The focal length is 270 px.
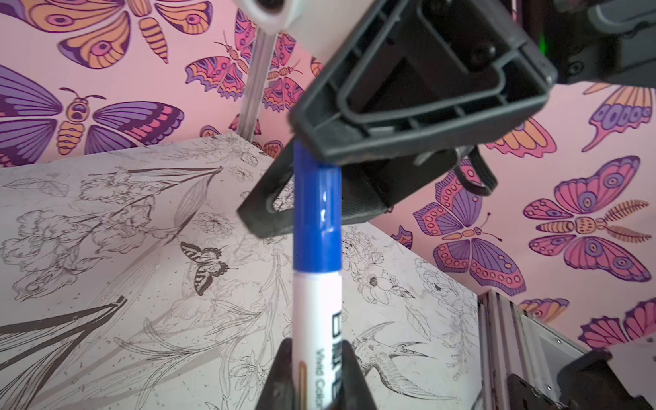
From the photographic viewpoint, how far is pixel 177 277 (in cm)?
33.7

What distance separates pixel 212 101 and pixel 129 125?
19.6cm

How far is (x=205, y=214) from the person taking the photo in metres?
0.447

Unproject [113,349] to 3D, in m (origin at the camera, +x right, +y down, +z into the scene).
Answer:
(-0.209, 0.132, 0.252)

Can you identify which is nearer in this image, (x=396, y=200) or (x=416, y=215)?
(x=396, y=200)

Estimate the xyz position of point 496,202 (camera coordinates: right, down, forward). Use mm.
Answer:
(343, -6, 568)

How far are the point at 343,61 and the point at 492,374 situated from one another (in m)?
0.518

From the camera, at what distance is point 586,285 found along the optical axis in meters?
0.546

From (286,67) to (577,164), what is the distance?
62.5cm

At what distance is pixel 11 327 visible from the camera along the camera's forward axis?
0.759 feet

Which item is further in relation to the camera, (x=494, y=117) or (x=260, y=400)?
(x=494, y=117)

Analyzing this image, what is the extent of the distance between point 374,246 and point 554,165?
354 mm

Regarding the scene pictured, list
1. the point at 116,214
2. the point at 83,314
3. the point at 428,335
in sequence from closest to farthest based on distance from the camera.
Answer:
the point at 83,314, the point at 116,214, the point at 428,335

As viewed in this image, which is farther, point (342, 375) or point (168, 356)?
point (168, 356)

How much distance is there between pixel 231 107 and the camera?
69.3cm

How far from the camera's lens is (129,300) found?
0.958ft

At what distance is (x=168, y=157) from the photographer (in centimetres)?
52.7

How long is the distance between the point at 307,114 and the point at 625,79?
0.583 ft

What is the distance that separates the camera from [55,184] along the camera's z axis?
1.206ft

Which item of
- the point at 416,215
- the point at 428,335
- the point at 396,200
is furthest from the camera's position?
the point at 416,215

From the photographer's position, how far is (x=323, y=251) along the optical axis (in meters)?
0.067

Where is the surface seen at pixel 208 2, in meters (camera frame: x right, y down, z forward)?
(-0.232, -0.366, 0.504)

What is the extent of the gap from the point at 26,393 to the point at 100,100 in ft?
1.323
